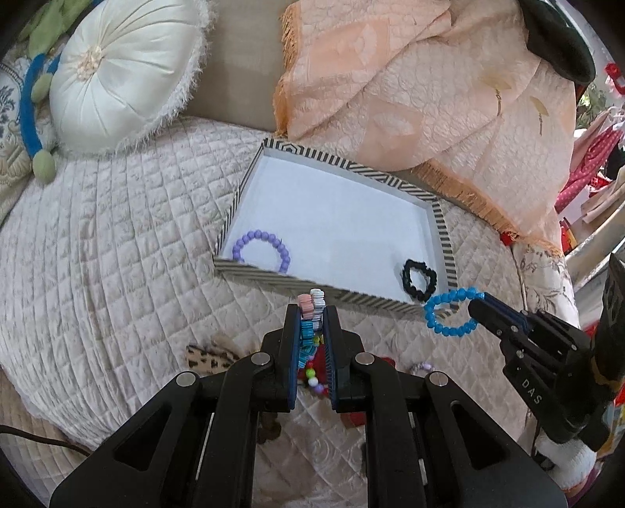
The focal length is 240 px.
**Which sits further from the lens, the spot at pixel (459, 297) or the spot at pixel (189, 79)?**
the spot at pixel (189, 79)

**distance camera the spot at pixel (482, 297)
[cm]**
approx. 16.4 centimeters

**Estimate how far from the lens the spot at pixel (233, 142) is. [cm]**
approx. 39.5 centimeters

